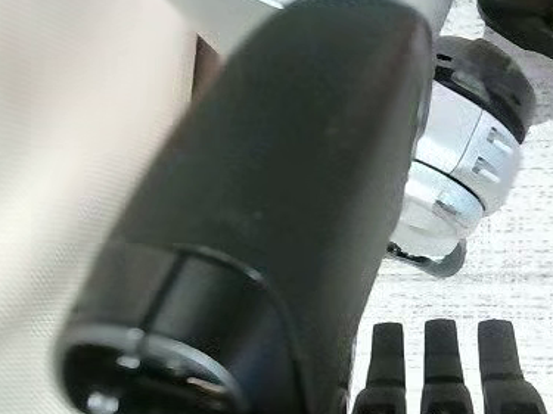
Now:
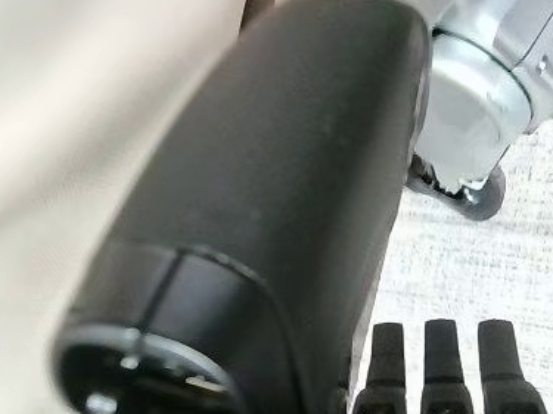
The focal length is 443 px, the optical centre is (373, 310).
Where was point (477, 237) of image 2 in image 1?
[446, 292]
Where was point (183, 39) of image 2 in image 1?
[130, 160]
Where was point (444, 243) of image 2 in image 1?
[416, 300]
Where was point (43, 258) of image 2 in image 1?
[4, 402]
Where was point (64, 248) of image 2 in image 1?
[25, 387]
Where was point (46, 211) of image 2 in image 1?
[3, 355]
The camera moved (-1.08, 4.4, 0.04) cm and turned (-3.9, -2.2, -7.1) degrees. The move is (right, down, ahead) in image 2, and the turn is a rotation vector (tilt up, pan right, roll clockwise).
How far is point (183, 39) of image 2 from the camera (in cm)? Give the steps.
Same point in image 1: (130, 160)
Lens distortion: small
Without the rotation = (130, 160) rotated by (3.9, 2.2, 7.1) degrees = (168, 100)
Parallax in y = 100 - 39 = 61 px
Pixels from centre = 100 - 310 = -210 px
Depth = (focal length * move down - pixels from centre * move ahead) / parallax = (443 * 4.4 - (-210) * 0.04) / 61 = (1949.2 - (-8.4)) / 61 = 1957.6 / 61 = 32.1 cm
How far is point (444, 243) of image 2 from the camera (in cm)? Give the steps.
Same point in image 1: (416, 300)
Lens distortion: small
Without the rotation = (416, 300) rotated by (3.9, 2.2, 7.1) degrees = (436, 276)
Parallax in y = 276 - 243 = 33 px
Pixels from centre = 276 - 310 = -34 px
Depth = (focal length * move down - pixels from centre * move ahead) / parallax = (443 * 4.4 - (-34) * 0.04) / 33 = (1949.2 - (-1.36)) / 33 = 1950.56 / 33 = 59.1 cm
